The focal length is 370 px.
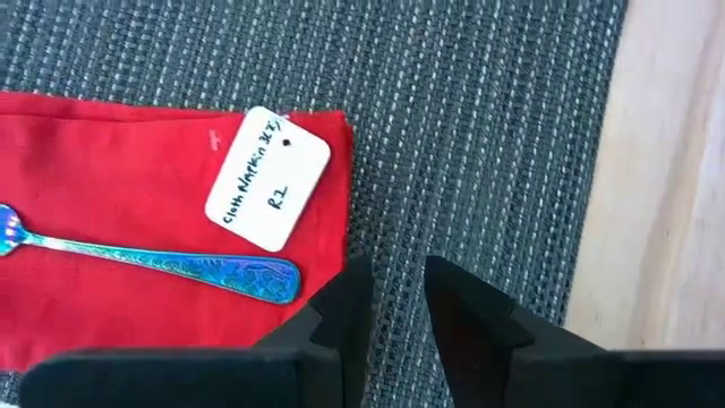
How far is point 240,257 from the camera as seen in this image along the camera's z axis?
0.149 metres

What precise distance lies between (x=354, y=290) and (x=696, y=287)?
0.535 feet

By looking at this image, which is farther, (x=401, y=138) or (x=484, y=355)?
(x=401, y=138)

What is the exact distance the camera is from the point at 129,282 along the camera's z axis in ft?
0.491

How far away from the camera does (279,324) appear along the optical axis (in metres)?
0.146

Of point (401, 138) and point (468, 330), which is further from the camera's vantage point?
point (401, 138)

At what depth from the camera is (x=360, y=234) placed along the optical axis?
6.35 inches

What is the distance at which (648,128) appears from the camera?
16.0 centimetres

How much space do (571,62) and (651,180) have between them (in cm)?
6.3

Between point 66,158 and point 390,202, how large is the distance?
0.139m

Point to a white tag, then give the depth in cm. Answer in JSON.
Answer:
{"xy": [269, 179], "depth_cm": 14.5}

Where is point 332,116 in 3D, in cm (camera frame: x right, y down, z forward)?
(-1.3, -3.6, 14.2)

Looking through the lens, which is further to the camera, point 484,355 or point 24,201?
point 24,201

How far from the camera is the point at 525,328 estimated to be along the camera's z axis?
0.064 metres

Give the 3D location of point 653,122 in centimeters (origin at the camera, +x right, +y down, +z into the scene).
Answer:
(12.7, -3.8, 16.0)

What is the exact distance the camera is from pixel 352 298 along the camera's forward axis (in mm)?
76

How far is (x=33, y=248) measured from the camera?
0.499 feet

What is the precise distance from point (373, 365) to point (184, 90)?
151 mm
